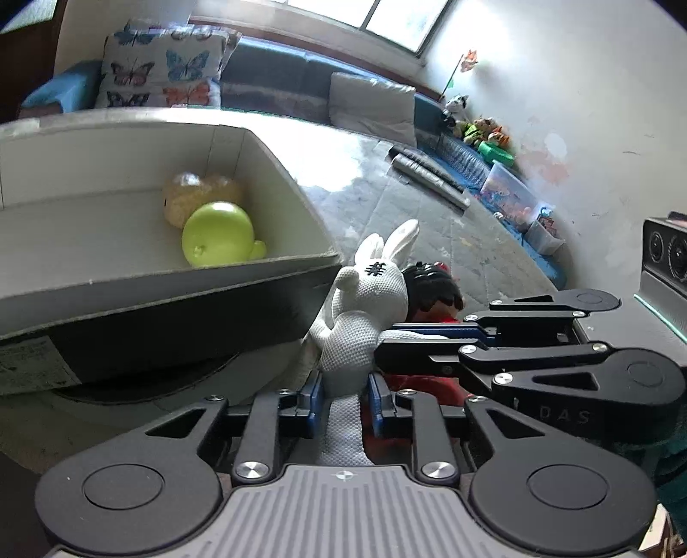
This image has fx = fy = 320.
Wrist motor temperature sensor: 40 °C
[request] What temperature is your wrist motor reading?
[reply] 40 °C
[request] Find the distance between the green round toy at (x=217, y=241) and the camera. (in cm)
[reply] 18.8 centimeters
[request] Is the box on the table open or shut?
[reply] Open at the top
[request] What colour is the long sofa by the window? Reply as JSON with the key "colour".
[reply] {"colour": "blue"}
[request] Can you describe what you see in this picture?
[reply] A black gripper is around a white rabbit toy beside a box with a couple of rounded toys in it, on a table with a sofa and cushions behind.
